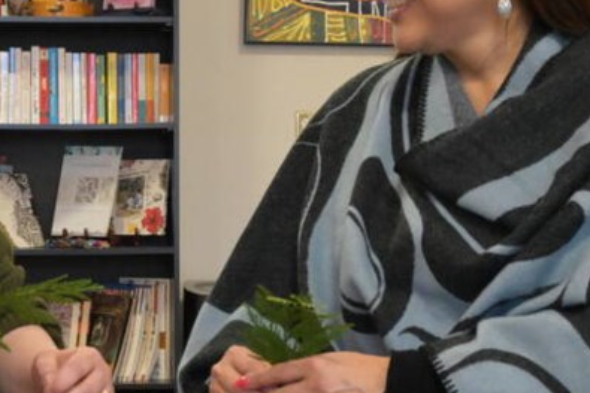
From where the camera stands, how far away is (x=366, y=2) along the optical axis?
5.23m

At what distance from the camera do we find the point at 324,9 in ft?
17.1

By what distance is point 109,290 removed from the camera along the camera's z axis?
493 cm

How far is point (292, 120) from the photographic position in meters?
5.20

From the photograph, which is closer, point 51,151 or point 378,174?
point 378,174

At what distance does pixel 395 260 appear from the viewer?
2067 millimetres

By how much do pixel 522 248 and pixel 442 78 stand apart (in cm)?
32

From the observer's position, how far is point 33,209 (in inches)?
195

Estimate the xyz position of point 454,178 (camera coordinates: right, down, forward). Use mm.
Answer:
(200, -23, 2058)

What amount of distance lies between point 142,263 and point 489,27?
2987mm

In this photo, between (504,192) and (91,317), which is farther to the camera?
(91,317)

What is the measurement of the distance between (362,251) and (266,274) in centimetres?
15

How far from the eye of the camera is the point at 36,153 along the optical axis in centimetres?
500

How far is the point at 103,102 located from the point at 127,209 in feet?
1.12

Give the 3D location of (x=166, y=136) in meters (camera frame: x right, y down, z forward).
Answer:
(-0.40, -0.19, 5.03)

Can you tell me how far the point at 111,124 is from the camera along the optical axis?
4.79 m

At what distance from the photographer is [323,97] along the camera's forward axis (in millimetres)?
5203

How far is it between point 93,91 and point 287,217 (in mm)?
2747

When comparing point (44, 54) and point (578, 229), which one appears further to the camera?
point (44, 54)

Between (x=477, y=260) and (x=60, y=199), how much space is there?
306 centimetres

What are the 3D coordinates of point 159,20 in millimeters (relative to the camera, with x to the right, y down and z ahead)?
(-403, -524, 4786)
